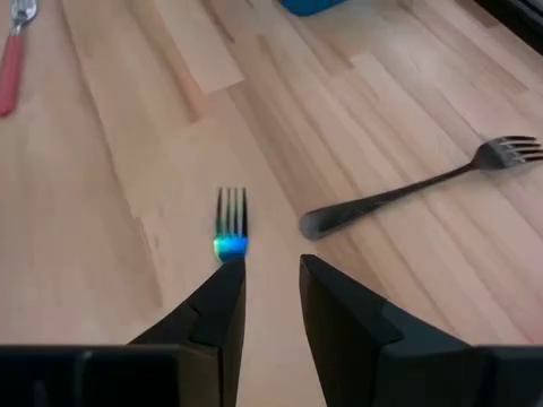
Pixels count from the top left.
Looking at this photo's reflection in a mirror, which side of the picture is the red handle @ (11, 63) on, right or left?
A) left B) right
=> B) right
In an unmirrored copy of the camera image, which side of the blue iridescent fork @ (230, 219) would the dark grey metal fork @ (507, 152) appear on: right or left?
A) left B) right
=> B) right
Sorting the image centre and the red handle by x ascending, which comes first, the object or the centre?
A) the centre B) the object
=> B) the object
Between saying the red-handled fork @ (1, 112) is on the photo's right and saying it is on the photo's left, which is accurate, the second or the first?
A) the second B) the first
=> A) the second
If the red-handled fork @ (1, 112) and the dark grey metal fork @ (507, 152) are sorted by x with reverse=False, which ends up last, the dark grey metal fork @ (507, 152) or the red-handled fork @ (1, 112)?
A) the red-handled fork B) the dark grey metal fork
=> B) the dark grey metal fork
